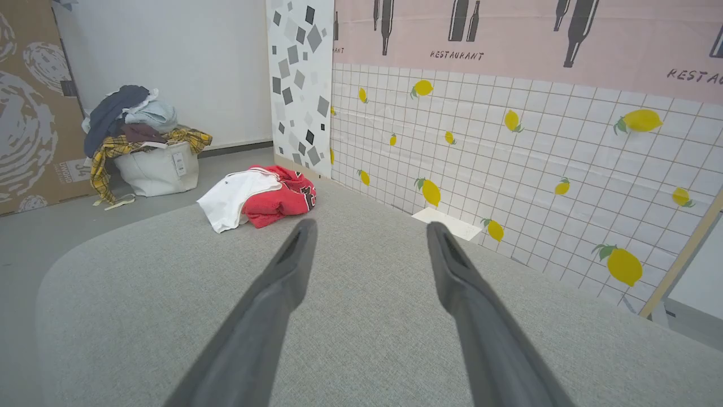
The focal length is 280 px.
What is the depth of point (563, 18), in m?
0.65
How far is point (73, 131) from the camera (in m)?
1.15
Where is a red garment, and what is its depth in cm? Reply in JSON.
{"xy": [269, 205], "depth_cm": 44.1}
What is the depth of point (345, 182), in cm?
136.0
